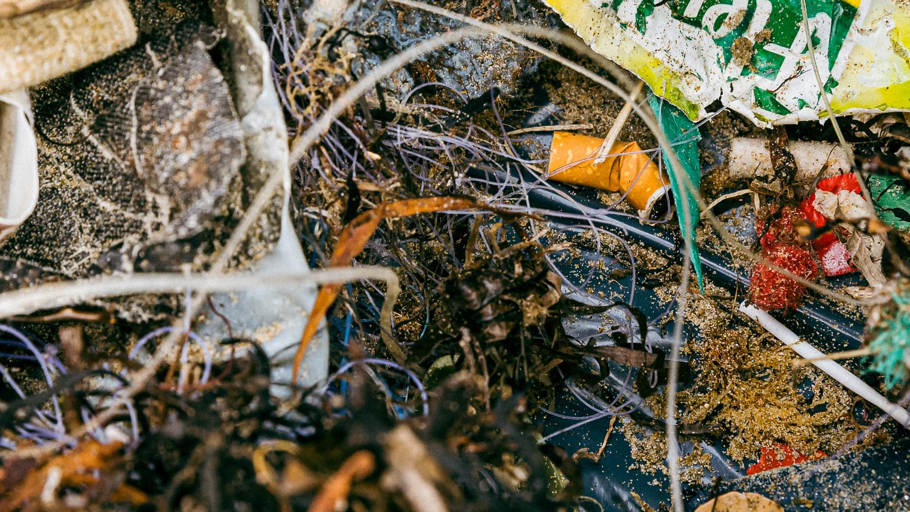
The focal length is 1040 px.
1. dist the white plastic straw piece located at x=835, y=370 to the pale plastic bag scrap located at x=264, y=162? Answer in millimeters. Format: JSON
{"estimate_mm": 112}
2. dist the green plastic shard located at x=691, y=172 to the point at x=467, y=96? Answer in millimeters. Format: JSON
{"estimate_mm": 47}
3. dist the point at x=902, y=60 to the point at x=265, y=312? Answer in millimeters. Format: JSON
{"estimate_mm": 126}
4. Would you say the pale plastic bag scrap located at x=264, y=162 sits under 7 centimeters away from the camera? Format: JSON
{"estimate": false}
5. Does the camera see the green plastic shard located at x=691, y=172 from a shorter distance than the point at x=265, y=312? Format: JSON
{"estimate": false}
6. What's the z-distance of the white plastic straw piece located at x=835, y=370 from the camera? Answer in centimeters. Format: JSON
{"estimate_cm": 19.7}
